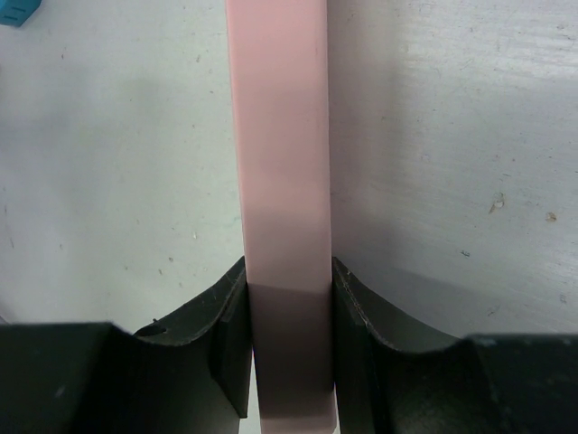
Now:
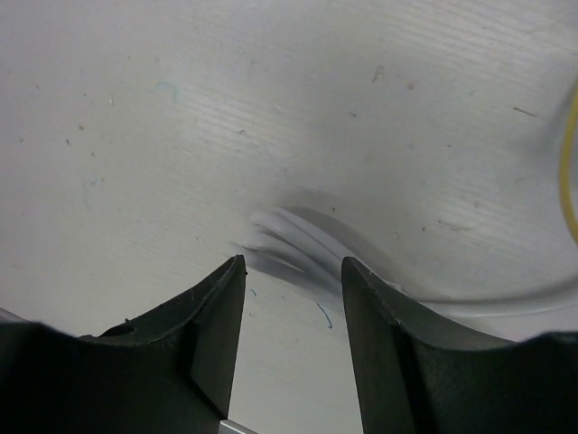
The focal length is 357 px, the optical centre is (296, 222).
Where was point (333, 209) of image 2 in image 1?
hidden
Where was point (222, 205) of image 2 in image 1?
hidden
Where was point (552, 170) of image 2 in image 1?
out of view
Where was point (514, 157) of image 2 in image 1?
out of view
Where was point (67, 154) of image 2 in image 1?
[157, 279]
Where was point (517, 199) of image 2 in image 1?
out of view
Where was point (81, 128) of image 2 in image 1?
[168, 256]
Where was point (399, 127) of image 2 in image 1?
[538, 271]
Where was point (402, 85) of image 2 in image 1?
[537, 216]
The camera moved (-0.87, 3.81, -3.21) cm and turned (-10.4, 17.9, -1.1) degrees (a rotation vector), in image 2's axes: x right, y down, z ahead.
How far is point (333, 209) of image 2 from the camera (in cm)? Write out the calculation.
Same point in image 1: hidden, so can't triangulate
Estimated depth ≈ 18.6 cm
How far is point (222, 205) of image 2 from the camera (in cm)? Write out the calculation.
Same point in image 1: hidden, so can't triangulate
Estimated depth ≈ 20.2 cm
